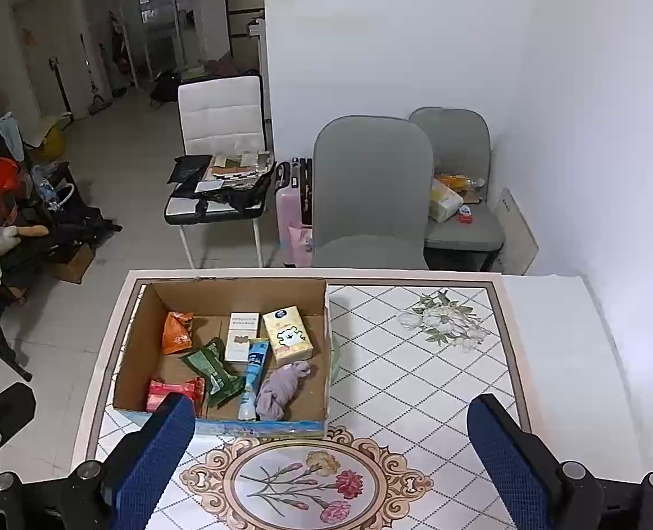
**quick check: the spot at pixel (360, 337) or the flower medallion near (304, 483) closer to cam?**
The flower medallion near (304, 483).

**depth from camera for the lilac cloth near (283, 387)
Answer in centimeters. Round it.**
53 centimeters.

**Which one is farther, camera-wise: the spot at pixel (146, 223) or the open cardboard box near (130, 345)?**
The spot at pixel (146, 223).

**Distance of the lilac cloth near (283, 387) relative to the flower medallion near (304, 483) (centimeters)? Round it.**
16 centimeters.

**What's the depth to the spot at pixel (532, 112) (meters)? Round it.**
1.04 meters.

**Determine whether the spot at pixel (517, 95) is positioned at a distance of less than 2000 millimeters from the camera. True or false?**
True.

